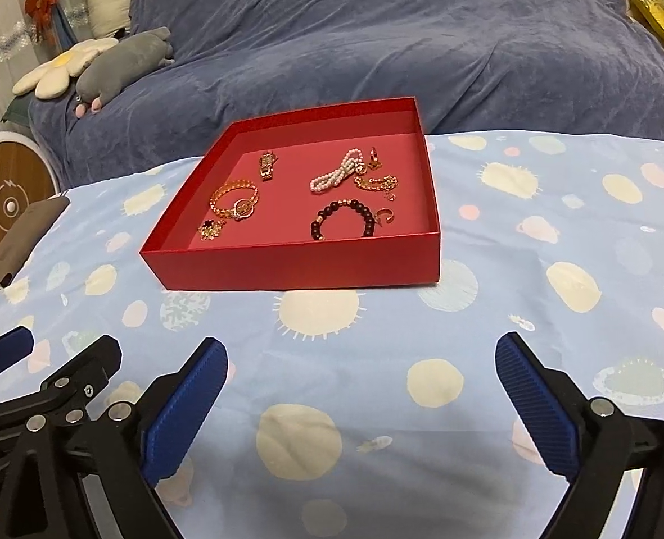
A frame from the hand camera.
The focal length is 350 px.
Operator: which one is more distant the blue throw seen at (x=387, y=14) or the spot at pixel (x=81, y=304)
Robot: the blue throw seen at (x=387, y=14)
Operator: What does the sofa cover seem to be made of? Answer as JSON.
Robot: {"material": "plush fabric"}
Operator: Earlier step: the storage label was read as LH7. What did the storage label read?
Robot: The storage label read LH7.
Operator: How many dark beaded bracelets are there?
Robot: There is one dark beaded bracelet.
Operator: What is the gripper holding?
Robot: The gripper isn't holding anything.
